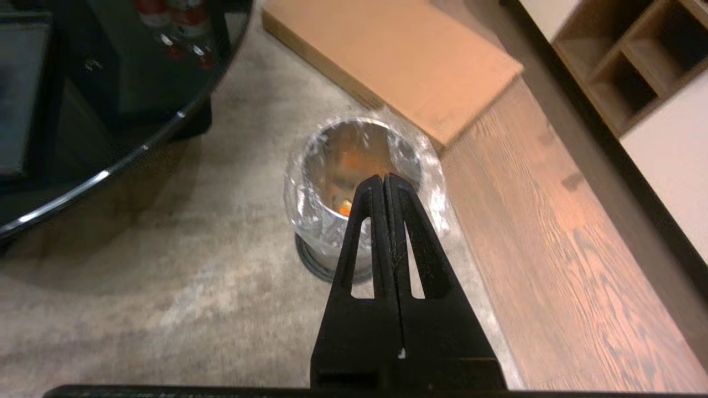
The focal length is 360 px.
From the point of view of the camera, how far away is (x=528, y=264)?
88.1cm

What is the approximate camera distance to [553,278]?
87.3 cm

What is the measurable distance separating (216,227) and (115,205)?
0.763 ft

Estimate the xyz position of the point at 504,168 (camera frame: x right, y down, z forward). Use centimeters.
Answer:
(43.6, -9.4, 101.3)

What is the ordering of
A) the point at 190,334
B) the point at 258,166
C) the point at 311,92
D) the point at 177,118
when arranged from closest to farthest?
the point at 177,118 < the point at 190,334 < the point at 258,166 < the point at 311,92

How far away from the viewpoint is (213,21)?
0.517 metres

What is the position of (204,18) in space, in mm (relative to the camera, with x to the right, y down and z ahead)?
(-216, -267, 517)

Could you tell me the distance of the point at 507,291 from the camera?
2.759 ft

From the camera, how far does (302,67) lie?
1.070 m

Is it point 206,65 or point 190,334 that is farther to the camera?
point 190,334

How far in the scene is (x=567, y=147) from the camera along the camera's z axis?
1.080m

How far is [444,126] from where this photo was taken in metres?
0.944

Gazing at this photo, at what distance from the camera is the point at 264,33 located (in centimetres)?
111.9

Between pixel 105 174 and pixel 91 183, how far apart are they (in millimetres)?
16

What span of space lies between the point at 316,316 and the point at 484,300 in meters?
0.387

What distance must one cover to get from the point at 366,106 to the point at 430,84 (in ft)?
0.627

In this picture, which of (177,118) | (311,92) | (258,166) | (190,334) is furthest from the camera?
(311,92)

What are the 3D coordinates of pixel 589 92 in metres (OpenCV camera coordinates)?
(0.698, -0.319, 1.032)

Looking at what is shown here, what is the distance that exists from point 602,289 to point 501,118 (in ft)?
1.818

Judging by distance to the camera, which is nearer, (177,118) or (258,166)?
(177,118)

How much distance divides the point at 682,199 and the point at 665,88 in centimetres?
26.8

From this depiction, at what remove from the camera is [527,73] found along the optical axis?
3.972 feet
